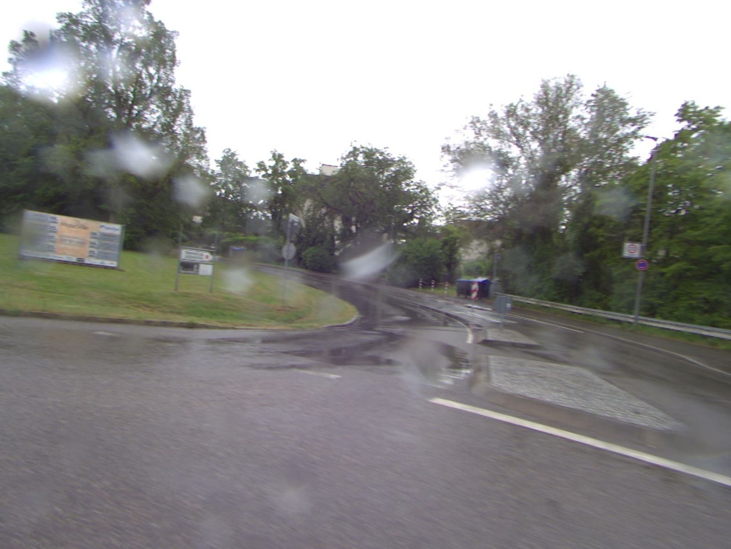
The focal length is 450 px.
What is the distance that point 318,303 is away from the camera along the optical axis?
2113 cm

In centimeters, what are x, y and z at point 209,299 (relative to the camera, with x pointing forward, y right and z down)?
(1431, -505, 78)

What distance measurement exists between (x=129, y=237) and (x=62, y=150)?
32.8 ft

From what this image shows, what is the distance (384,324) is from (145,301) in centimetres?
807

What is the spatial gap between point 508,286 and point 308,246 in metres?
32.4

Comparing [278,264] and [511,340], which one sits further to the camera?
[278,264]

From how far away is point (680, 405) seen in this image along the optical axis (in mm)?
7421

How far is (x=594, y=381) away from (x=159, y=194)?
1803 inches

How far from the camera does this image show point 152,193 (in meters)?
44.3

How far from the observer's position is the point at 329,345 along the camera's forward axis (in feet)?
31.8

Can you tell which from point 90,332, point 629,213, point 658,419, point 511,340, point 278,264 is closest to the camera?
point 658,419

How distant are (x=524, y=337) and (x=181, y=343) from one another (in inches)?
403

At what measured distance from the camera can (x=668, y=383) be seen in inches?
369

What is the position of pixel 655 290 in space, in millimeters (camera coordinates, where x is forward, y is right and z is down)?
(23276, 14510, 780)

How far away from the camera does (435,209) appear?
170 feet

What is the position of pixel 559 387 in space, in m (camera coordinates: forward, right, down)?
(6.82, 2.90, 1.62)

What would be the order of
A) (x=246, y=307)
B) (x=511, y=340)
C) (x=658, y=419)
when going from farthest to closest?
(x=246, y=307) → (x=511, y=340) → (x=658, y=419)

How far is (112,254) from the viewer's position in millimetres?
18622

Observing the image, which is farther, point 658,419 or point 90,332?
point 90,332

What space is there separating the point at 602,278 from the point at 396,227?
26.6 meters

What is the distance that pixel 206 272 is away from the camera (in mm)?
15273

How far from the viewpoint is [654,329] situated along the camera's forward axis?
19.3 meters

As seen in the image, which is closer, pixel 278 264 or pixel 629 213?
pixel 629 213
